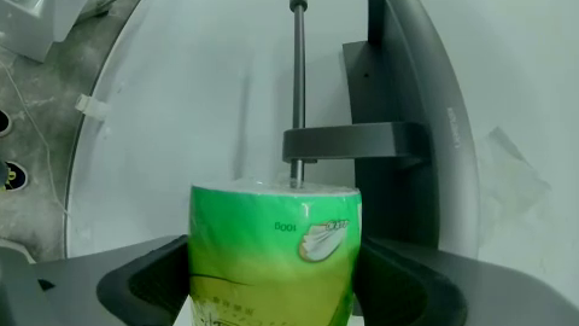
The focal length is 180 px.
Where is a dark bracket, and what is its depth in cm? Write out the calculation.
Location: (354, 141)
Edges: (355, 124), (355, 158)
Size in the image = 158 - 124 = 34 px
Physical size ≈ 1.7 cm
Distance from the camera = focal length × physical size / size in the image = 180 × 1.7 / 34 = 9.0 cm
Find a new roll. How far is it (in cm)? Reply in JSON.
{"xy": [273, 289], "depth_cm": 4.8}
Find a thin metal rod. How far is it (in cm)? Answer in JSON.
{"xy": [297, 85], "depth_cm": 11.4}
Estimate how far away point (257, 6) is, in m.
0.271
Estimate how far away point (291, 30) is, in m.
0.229
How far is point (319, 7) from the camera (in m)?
0.222
